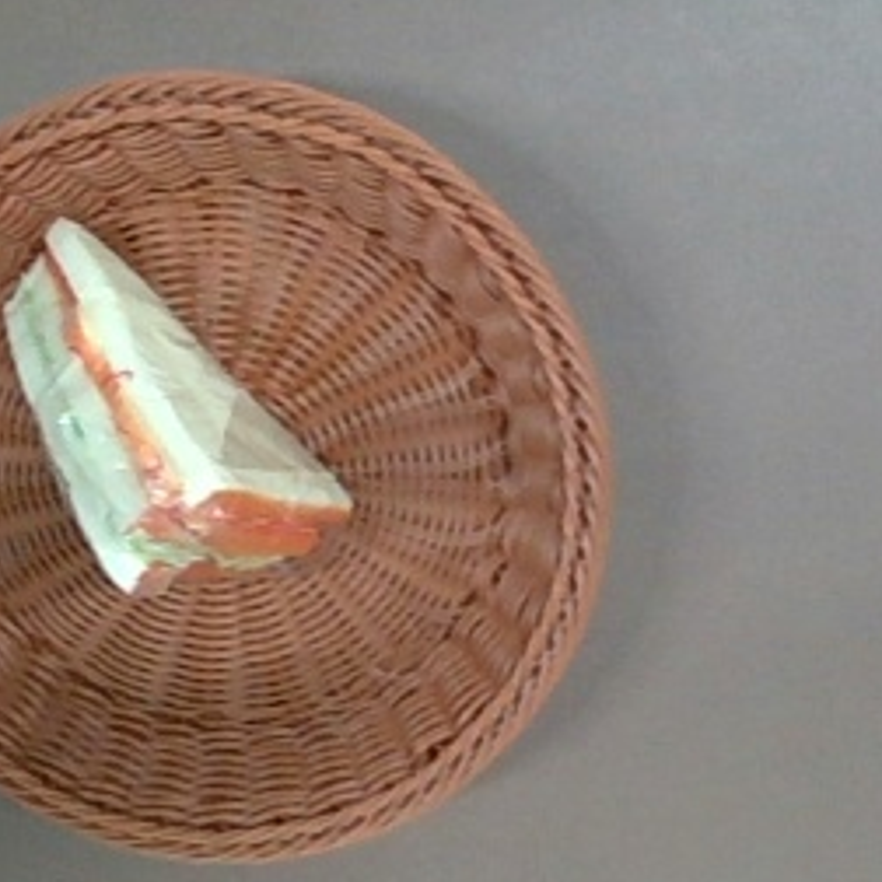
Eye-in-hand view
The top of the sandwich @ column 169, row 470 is thirteen centimetres above the work surface.
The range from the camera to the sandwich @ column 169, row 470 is forty-two centimetres.
